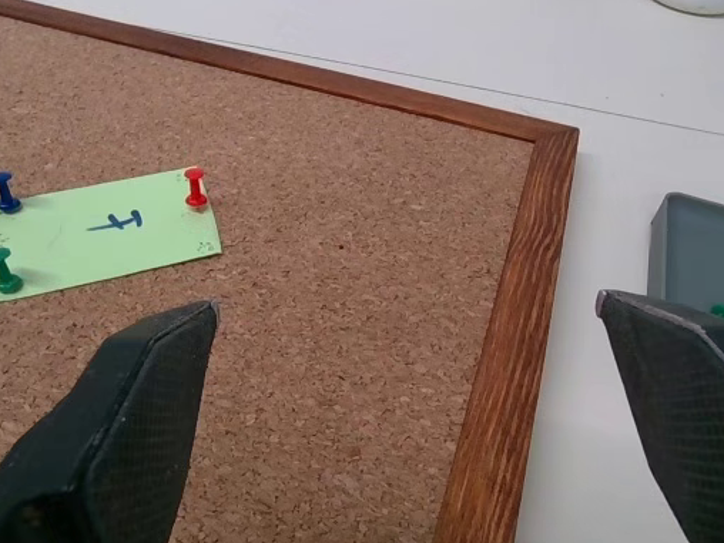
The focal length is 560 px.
**between the green note at (101,234) and pixel (676,190) which is further from camera**
pixel (676,190)

**What's the camera's distance to pixel (17,52)? In centimetres, please. A rough figure will do.**
~27cm

**Estimate how far from the lens pixel (532,137) is. In centimetres, please. A rough figure will do.**
~25cm

**How much distance separates the camera from pixel (416,197)? In centimetres, please. A rough figure will do.**
~22cm

**Where along the depth axis is pixel (436,174), counting from the camera? In centimetres, please. A rough figure will do.**
~23cm

